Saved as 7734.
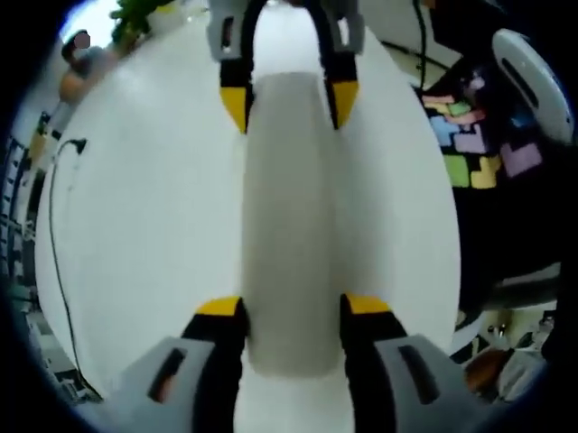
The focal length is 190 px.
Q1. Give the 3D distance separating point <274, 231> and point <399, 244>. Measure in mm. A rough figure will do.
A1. 94

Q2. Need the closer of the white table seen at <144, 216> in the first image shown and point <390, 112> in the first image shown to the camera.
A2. white table seen at <144, 216> in the first image shown

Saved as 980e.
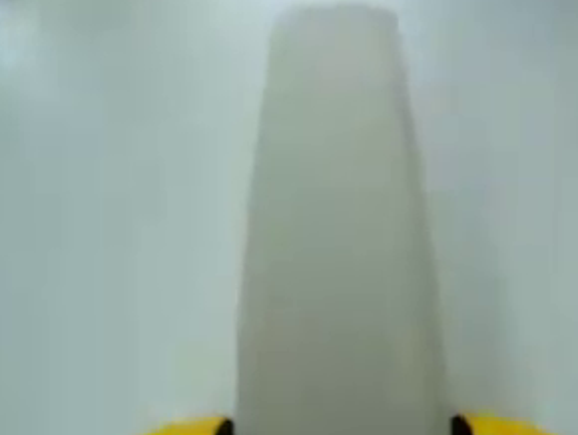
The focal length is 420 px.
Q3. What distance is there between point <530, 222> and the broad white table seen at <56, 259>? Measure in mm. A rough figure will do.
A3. 200

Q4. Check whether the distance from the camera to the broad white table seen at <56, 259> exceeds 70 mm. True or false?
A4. true

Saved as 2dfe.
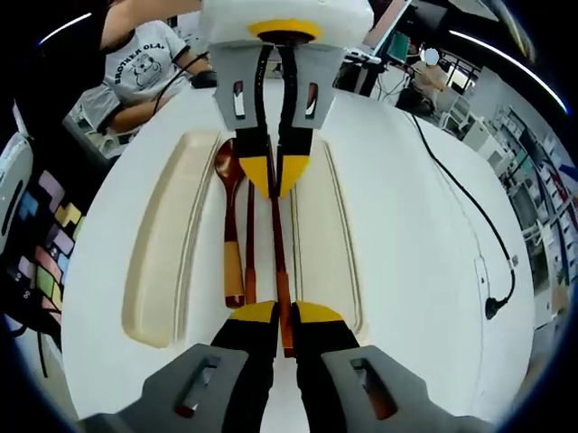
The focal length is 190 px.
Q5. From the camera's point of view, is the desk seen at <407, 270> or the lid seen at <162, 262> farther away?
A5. desk

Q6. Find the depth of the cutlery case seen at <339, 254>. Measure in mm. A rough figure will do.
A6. 171

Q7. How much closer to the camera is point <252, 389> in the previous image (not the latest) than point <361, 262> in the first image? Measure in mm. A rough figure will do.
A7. 20

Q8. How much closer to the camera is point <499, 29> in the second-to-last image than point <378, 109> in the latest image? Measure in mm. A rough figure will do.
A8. 166

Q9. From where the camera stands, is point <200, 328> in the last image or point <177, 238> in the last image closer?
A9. point <200, 328> in the last image

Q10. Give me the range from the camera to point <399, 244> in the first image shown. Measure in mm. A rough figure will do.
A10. 127

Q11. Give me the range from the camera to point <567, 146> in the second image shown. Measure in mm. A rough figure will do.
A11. 161

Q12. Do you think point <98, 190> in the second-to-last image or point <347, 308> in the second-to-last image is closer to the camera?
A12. point <347, 308> in the second-to-last image

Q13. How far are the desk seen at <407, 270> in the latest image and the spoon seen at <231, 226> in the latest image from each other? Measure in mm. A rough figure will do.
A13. 185

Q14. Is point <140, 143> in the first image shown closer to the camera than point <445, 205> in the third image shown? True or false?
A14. true

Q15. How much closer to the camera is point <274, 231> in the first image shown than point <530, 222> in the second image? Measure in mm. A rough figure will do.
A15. 36

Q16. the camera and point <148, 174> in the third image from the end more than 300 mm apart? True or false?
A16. false

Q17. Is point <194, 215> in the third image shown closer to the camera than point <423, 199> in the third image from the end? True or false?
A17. false

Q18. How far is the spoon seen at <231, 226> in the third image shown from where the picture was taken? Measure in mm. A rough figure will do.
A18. 166

